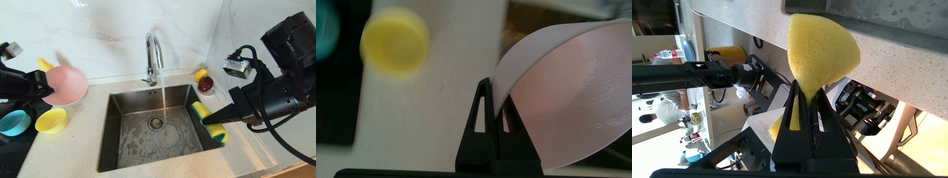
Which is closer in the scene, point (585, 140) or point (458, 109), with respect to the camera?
point (585, 140)

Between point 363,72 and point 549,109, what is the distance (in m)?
0.362

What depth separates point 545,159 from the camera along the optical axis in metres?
0.152

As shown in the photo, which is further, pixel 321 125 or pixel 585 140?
pixel 321 125

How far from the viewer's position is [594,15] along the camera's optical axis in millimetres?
416

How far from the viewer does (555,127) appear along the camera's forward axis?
0.168 meters

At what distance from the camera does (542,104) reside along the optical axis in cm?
17.2

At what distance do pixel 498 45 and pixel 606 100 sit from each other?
27.2cm

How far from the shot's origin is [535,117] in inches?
6.82

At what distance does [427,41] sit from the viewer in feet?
1.189

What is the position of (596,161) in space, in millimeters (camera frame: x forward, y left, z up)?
(464, -357, -205)

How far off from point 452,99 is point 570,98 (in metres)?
0.252

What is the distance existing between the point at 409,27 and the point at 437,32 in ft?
0.212

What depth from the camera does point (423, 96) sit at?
0.358m

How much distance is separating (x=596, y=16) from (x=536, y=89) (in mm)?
407

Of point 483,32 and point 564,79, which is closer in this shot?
point 564,79

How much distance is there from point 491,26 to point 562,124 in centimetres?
29.7

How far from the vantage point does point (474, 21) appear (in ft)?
1.253

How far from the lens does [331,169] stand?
337 mm

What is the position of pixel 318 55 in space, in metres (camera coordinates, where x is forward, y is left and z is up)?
(0.309, 0.306, 0.070)

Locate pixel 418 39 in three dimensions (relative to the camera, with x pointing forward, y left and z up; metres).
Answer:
(0.330, 0.116, 0.108)
